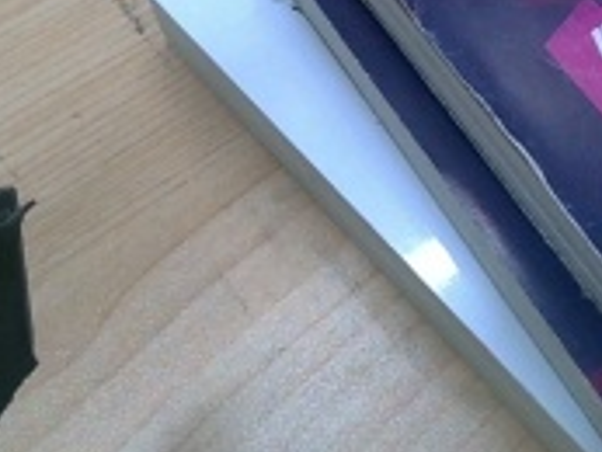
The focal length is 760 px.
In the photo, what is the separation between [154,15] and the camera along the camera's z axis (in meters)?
0.18

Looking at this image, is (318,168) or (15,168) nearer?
(318,168)

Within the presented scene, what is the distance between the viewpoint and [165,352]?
5.63 inches

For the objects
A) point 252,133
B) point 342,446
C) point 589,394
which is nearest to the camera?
point 589,394

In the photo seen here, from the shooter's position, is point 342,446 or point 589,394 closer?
point 589,394

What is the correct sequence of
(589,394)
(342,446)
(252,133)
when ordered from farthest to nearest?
(252,133)
(342,446)
(589,394)

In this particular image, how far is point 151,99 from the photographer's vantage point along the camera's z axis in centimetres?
16.8

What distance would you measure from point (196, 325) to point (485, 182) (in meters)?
0.06

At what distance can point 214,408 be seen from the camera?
138mm

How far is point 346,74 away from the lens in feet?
0.47

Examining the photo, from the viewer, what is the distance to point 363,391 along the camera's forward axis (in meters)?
0.14

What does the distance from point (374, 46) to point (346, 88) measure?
1.1 centimetres

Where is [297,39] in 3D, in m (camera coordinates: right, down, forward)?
(-0.001, -0.037, 0.148)

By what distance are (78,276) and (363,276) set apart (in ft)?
0.19

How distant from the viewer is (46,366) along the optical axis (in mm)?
144

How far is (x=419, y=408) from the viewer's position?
5.30 inches

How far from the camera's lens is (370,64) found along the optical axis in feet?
0.43

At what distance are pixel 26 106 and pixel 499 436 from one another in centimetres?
12.2

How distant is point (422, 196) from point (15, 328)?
71 millimetres

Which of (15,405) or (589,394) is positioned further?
(15,405)

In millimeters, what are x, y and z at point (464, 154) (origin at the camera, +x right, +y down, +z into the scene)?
(27, -12, 123)

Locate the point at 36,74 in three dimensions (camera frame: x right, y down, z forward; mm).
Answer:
(-62, -36, 174)

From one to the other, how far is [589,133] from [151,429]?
3.53 inches
